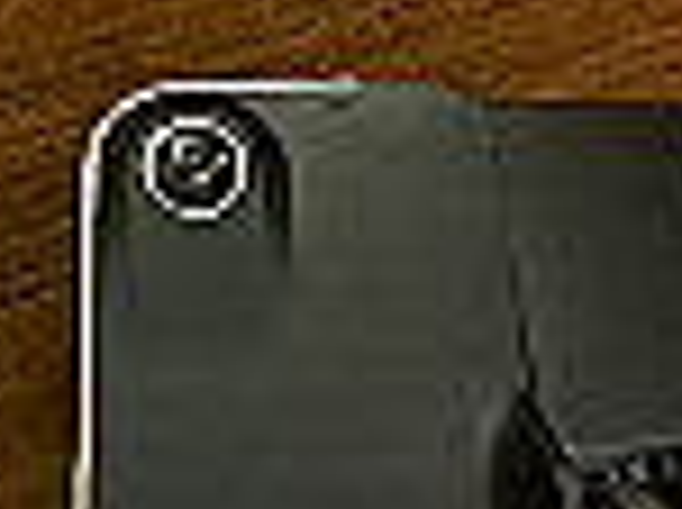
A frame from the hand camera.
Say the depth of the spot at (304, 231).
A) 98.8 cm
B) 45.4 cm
B) 45.4 cm
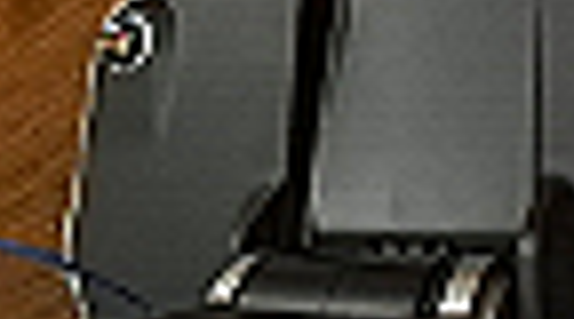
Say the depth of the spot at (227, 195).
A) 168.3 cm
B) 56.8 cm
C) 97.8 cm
B) 56.8 cm
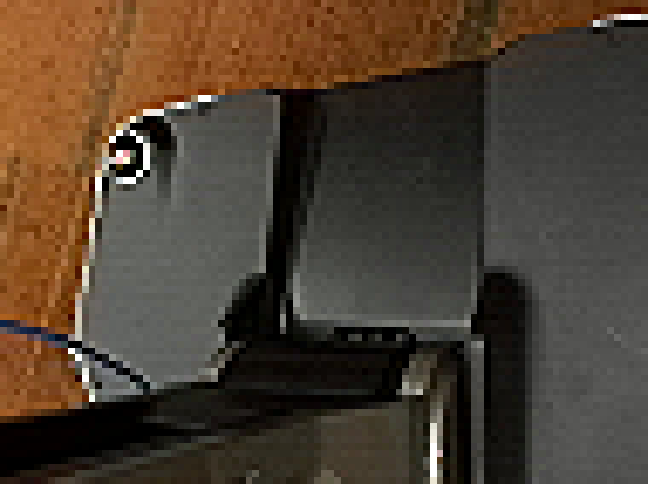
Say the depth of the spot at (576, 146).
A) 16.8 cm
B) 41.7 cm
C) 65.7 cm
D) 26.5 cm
B) 41.7 cm
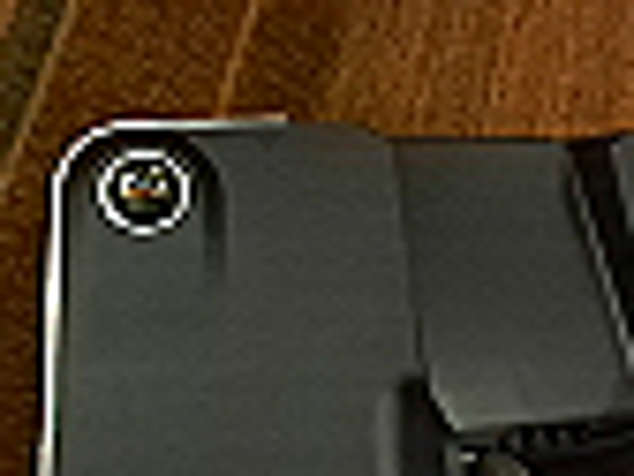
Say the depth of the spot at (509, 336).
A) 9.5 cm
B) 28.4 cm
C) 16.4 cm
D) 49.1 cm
D) 49.1 cm
